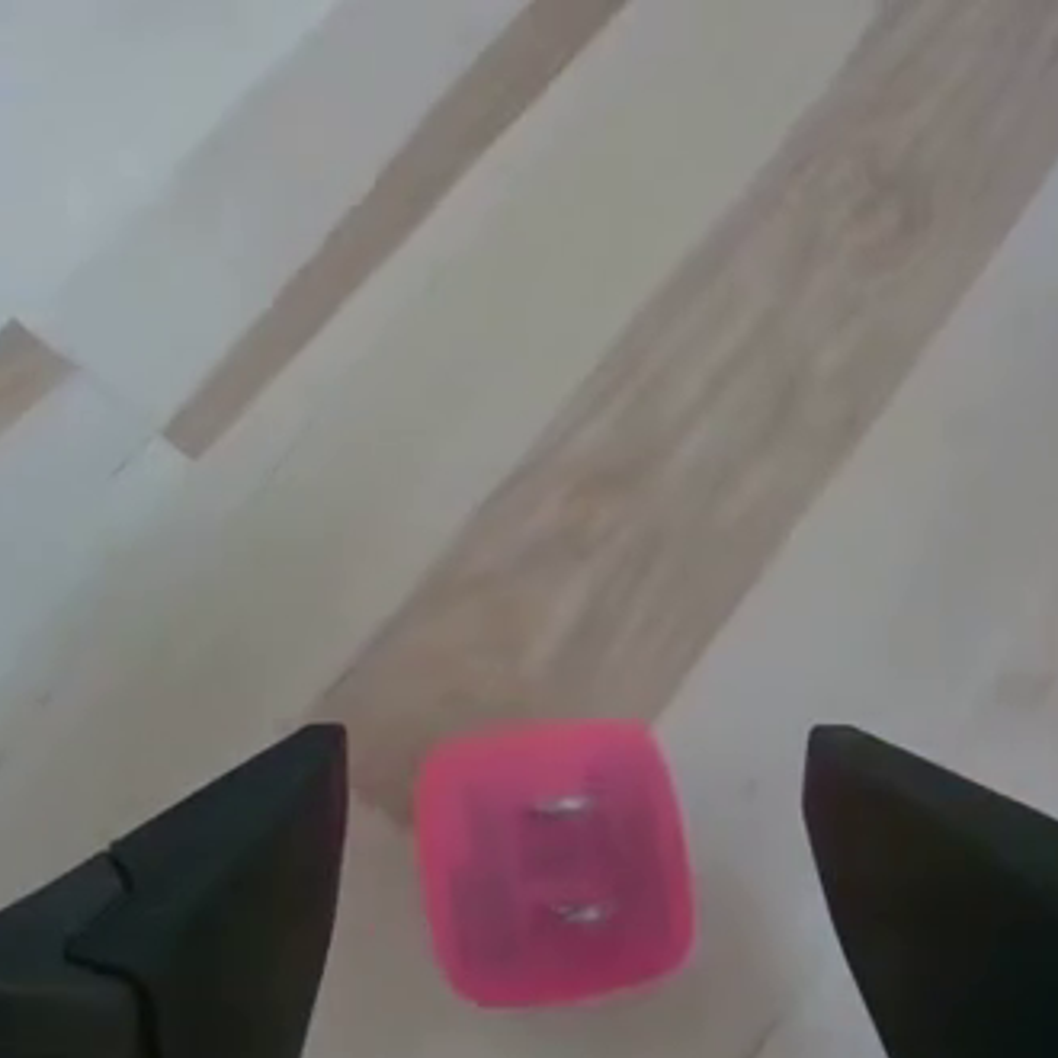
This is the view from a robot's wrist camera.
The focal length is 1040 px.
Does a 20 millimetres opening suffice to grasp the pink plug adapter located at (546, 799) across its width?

No

